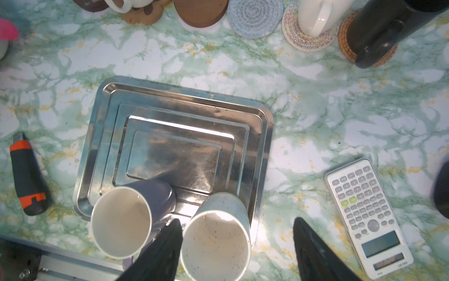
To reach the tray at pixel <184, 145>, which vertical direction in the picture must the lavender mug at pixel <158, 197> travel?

up

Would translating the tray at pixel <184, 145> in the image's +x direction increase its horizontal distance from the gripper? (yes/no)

no

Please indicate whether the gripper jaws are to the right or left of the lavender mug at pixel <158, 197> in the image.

right

